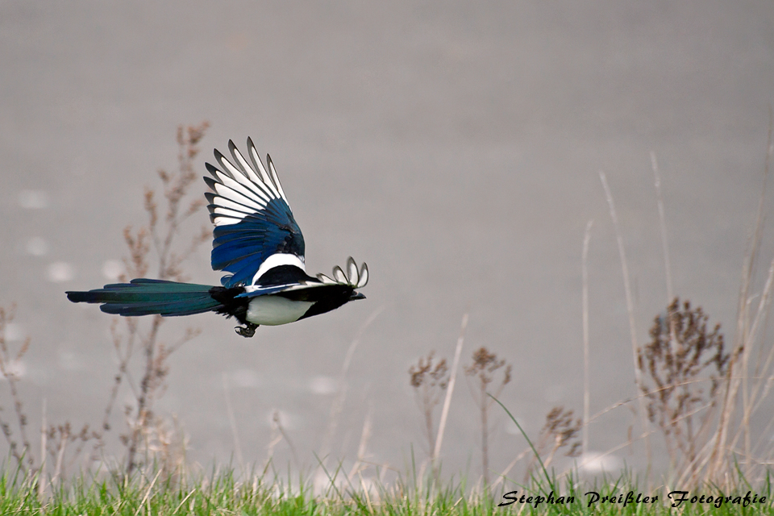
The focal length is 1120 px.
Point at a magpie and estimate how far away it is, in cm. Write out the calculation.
Position in the image: (245, 256)
Edges: (71, 300), (364, 264)
Span in the image = √((364 - 71)² + (300 - 264)²) = 295 px
Physical span ≈ 45.0 cm
Distance from the camera = focal length × physical span / span in the image = 1120 × 45.0 / 295 = 170.8 cm
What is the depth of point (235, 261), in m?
1.79
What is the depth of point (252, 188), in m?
1.89
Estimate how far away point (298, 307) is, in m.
1.58
